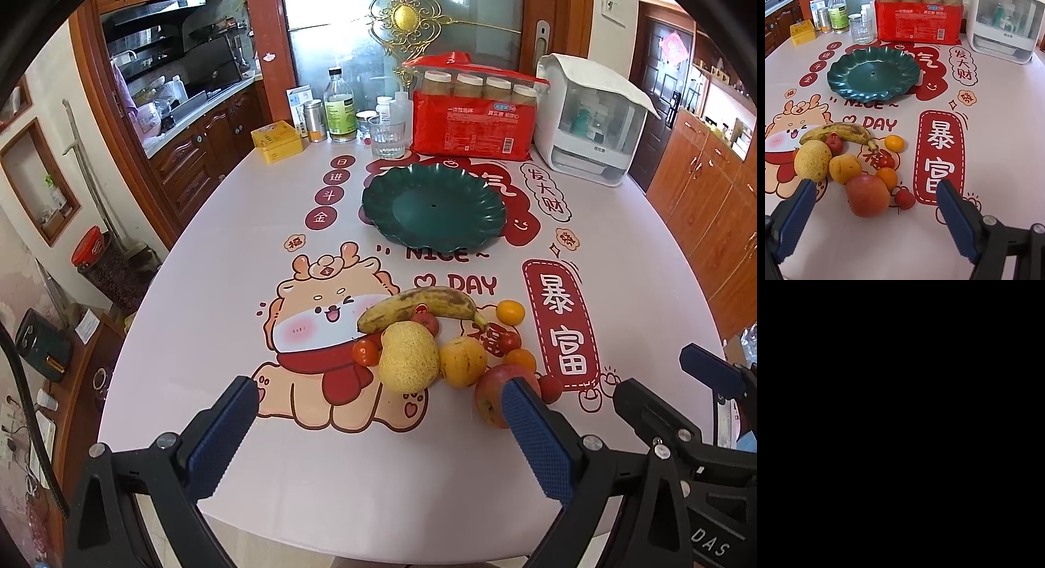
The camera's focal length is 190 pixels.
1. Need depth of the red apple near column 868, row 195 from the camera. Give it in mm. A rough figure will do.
250
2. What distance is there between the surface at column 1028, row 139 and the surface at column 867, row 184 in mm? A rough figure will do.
379
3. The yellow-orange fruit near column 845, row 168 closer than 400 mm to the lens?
yep
